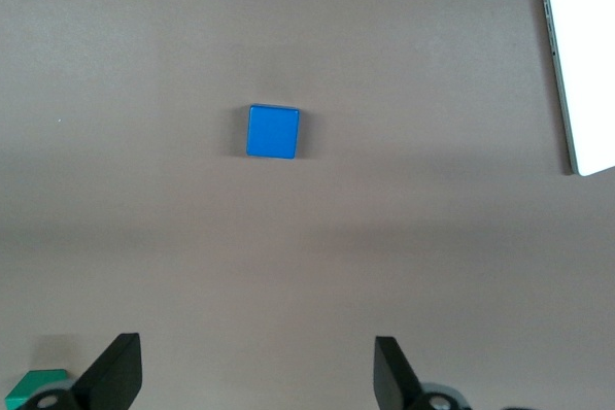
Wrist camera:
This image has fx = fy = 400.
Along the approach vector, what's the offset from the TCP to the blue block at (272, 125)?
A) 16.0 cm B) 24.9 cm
B
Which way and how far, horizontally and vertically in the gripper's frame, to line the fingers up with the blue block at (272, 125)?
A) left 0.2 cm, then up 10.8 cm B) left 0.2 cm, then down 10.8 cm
A
